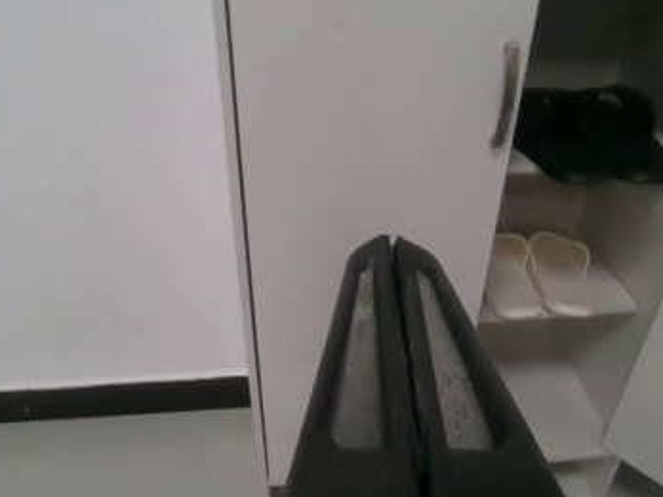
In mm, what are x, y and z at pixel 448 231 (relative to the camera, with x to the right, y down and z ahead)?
(110, -16, 586)

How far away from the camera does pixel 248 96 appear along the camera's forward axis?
19.13 inches

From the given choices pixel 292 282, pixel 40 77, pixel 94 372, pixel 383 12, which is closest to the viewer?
pixel 383 12

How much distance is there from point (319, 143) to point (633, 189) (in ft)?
1.53

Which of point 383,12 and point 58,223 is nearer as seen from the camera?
point 383,12

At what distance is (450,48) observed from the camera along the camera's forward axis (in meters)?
0.49

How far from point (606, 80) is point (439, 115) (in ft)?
1.35

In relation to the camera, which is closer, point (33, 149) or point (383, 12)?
point (383, 12)

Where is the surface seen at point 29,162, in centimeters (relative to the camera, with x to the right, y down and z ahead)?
(-37.4, -10.6, 78.9)

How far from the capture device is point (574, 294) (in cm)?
76.4

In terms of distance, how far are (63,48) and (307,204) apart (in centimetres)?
38.1

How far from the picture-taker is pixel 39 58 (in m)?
0.72

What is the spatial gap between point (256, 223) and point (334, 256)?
0.08 m

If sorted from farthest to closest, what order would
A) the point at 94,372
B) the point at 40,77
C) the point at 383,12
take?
the point at 94,372 → the point at 40,77 → the point at 383,12

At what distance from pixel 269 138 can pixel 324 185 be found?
0.212ft

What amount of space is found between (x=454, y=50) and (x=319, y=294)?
25.0 cm

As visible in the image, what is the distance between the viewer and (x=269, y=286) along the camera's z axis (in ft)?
1.92

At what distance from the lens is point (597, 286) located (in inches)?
31.73

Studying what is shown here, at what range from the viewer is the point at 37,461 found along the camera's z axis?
966mm

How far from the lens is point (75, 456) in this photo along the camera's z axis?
975mm

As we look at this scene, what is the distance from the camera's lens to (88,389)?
99.0 centimetres

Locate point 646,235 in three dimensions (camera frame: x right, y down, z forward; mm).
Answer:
(381, -16, 748)
